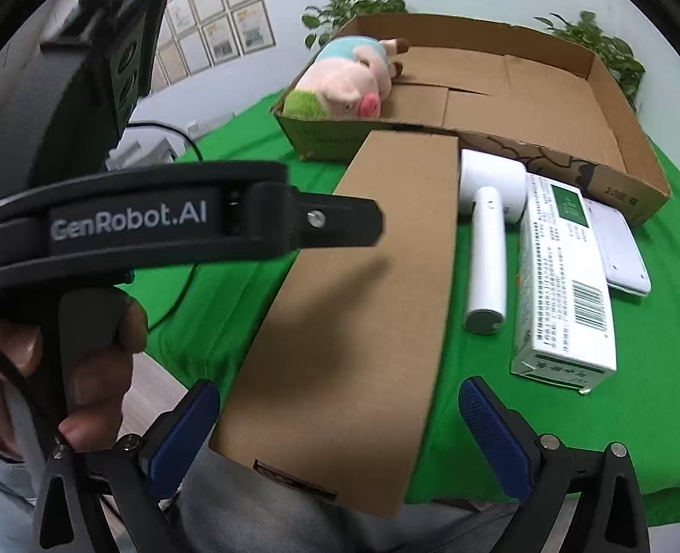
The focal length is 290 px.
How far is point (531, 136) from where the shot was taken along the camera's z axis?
30.0 centimetres

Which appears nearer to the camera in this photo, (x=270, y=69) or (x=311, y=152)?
(x=311, y=152)

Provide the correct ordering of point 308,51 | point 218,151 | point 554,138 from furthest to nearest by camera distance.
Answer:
point 308,51, point 218,151, point 554,138

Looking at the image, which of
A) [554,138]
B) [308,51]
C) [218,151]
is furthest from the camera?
[308,51]

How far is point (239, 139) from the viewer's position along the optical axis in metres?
0.48

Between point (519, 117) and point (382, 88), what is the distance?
20.3 cm

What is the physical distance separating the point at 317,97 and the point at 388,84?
0.353 feet

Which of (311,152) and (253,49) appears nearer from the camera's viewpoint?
(311,152)

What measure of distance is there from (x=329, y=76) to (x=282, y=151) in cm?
13.8

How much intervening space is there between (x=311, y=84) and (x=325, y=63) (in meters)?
0.04

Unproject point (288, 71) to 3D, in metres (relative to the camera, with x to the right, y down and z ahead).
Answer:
(-0.283, -1.123, 1.277)

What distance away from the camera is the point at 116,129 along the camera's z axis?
84 mm

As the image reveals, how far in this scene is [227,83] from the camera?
4.693 ft

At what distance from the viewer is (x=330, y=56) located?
1.028ft

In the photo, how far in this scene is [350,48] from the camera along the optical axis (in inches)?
12.40

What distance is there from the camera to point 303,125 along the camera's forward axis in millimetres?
310

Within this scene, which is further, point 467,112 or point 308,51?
point 308,51

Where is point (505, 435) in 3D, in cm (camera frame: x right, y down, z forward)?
(5.3, 5.0, 7.1)

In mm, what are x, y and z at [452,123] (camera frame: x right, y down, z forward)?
(151, -209, 332)

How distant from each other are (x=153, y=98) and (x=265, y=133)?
2.14 metres

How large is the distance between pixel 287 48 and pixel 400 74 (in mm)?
1221

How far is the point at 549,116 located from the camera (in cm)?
30.3

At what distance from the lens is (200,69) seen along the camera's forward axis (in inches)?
54.10
